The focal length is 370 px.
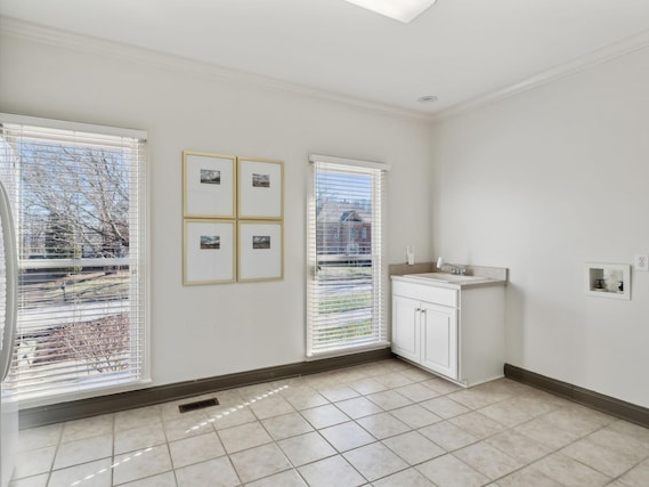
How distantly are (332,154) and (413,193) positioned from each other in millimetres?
1149

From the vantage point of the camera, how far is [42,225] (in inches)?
100

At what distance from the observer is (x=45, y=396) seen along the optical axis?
100 inches

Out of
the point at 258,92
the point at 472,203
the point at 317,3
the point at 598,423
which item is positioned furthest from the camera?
the point at 472,203

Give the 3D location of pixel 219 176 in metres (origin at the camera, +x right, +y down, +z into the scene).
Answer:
(-0.91, -0.58, 3.16)

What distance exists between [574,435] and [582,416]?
358 millimetres

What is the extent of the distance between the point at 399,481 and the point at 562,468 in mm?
985

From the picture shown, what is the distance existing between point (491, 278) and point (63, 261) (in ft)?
12.2

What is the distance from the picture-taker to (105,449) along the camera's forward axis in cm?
230

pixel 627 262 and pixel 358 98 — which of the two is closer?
pixel 627 262

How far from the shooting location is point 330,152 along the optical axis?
3.71m

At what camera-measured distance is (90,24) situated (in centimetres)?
248

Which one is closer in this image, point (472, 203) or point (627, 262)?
point (627, 262)

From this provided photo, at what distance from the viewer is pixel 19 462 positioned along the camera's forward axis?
7.11ft

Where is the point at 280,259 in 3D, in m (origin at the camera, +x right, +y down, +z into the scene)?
(-0.42, 0.15, 3.44)

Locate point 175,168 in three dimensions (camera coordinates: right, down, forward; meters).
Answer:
(-1.23, -0.62, 2.99)

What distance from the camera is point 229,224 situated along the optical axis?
3208 millimetres

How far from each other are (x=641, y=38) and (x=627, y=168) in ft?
2.95

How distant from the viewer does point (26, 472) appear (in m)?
2.08

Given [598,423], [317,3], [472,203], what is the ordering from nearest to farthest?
[317,3] < [598,423] < [472,203]

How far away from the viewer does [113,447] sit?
233cm

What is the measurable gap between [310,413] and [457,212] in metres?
2.62
